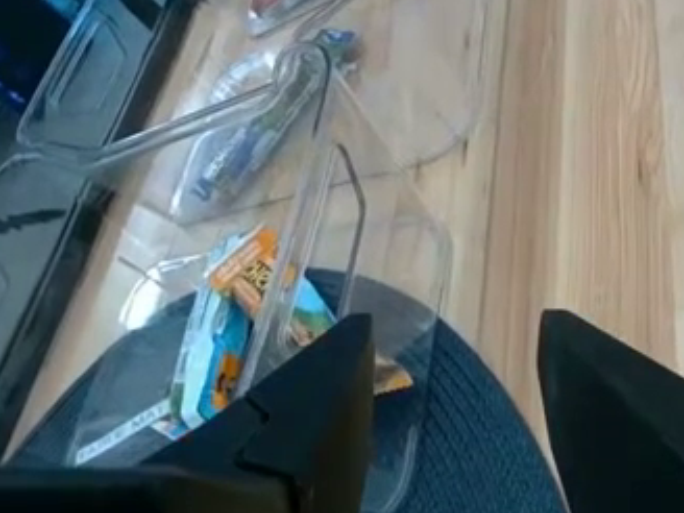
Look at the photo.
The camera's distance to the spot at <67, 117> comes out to 44.8 centimetres.
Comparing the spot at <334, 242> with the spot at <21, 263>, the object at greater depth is the spot at <21, 263>.
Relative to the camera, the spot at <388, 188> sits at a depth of 34.8 centimetres.
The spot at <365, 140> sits 37.9 centimetres from the camera.
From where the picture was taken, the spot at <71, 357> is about 45.3 centimetres away.
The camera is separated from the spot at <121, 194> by 52.5 centimetres.
